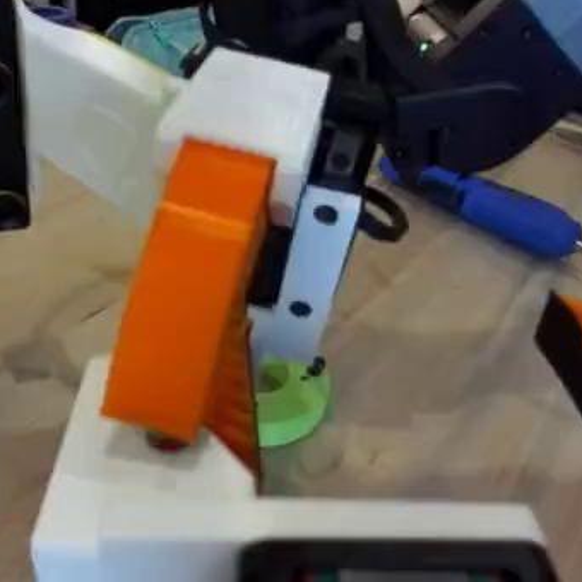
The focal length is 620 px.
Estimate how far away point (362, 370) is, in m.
0.41
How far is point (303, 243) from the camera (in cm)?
19.6
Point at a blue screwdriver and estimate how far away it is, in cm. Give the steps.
Pixel: (507, 213)
Edges: (491, 232), (511, 190)
Apparent size = √((511 − 491)² + (232 − 190)²) = 47 px
Real size ≈ 4.0 cm
Distance = focal length × real size ÷ apparent size = 620 × 4.0 ÷ 47 = 52.8 cm
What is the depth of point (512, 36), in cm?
24.8
